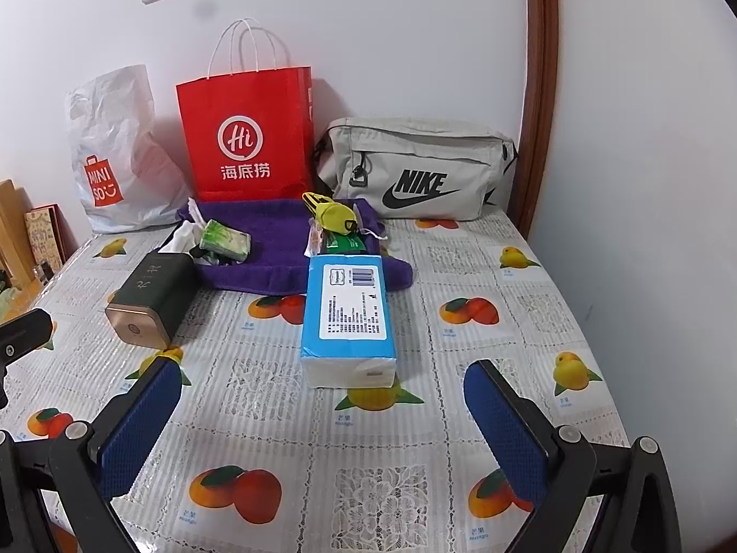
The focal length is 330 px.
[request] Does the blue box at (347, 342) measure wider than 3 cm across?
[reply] Yep
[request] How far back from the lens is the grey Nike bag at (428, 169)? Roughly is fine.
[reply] Roughly 55 cm from the viewpoint.
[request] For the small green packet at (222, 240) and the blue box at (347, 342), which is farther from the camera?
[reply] The farther one is the small green packet.
